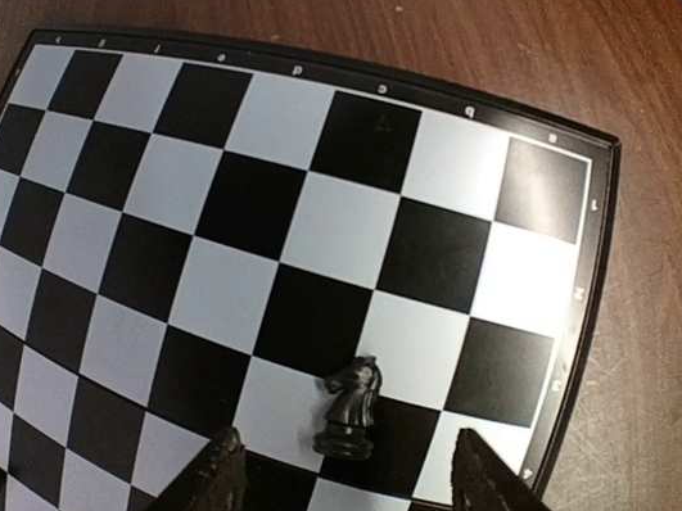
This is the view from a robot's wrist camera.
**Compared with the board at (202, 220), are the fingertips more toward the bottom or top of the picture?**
bottom

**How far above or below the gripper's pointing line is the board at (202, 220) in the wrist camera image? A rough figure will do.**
0.03 meters up

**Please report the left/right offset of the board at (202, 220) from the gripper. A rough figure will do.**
0.05 meters to the left

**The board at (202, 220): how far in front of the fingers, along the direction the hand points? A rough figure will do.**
0.07 meters

